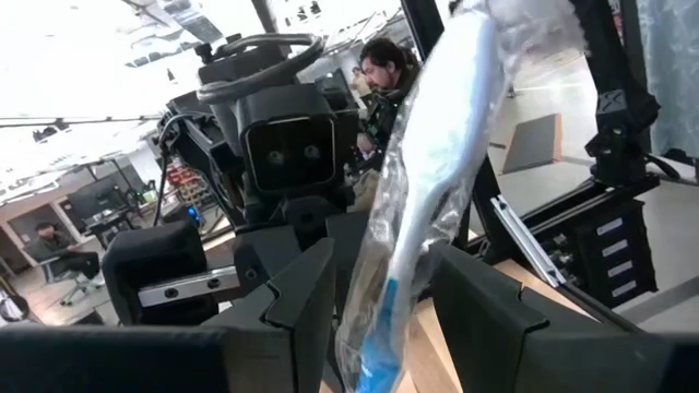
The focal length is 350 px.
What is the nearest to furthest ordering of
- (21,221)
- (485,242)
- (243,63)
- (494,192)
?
1. (243,63)
2. (494,192)
3. (485,242)
4. (21,221)

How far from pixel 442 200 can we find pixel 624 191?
66.2 centimetres

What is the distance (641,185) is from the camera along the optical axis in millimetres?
581

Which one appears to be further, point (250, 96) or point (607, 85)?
point (607, 85)

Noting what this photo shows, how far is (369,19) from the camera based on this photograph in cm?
440.9

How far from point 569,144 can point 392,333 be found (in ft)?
11.517

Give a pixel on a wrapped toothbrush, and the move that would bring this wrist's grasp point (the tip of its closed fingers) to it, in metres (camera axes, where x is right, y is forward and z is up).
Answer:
[431,186], offset (0.007, -0.033, 0.022)

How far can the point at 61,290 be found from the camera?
452.2 cm

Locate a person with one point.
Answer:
[388, 70]

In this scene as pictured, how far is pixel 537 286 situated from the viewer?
49.7 cm

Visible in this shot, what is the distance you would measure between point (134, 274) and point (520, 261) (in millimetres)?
546

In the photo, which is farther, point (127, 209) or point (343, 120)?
point (127, 209)

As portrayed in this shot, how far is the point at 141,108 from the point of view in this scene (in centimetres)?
450.7

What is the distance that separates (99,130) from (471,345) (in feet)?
18.067

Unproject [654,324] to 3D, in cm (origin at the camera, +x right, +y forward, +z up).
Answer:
(112.9, 130.4, -46.8)

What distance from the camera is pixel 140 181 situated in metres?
4.979

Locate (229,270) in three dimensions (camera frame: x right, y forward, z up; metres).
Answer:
(-0.062, 0.179, -0.036)

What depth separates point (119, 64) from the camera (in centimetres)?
411.5

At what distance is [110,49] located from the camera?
396.9cm
